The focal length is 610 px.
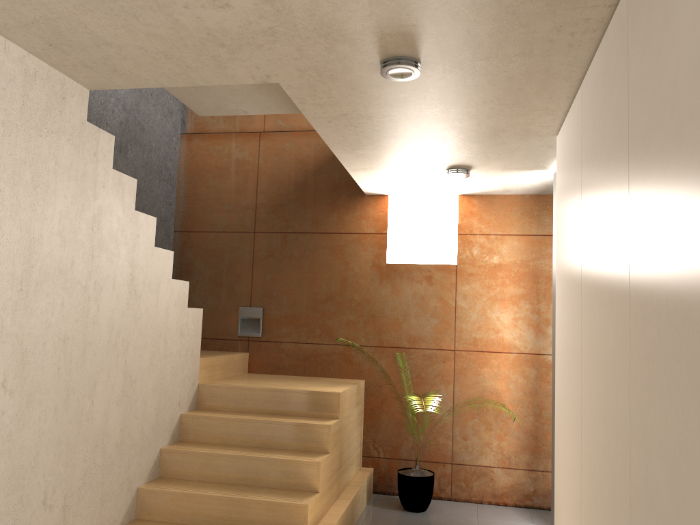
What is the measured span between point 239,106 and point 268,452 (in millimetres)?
2284

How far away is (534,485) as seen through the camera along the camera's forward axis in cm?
480

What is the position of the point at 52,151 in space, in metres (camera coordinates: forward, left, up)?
(2.81, 1.38, 0.51)

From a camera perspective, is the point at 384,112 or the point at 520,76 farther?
the point at 384,112

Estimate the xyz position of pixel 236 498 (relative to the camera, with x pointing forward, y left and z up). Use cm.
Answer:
(347, 65, -135)

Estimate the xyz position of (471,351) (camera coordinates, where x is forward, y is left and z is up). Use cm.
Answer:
(500, -100, -74)

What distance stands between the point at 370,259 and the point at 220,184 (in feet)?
5.16

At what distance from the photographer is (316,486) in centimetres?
364

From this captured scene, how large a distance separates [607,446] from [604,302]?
0.49 meters

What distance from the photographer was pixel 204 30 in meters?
2.38

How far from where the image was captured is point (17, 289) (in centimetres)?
261

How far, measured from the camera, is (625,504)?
5.97 ft

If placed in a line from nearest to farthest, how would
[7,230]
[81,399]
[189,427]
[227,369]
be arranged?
1. [7,230]
2. [81,399]
3. [189,427]
4. [227,369]

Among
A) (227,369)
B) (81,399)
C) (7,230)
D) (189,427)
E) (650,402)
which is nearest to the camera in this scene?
(650,402)

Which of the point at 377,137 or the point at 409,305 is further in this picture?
the point at 409,305

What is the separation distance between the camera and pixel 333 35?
2.38m

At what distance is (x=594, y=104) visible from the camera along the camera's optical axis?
7.92ft

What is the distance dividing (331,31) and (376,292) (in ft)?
10.2

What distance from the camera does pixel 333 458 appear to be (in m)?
4.01

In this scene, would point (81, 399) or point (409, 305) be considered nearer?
point (81, 399)

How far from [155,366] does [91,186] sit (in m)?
1.24

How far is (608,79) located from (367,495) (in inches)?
145

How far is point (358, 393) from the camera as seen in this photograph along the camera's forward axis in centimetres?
486
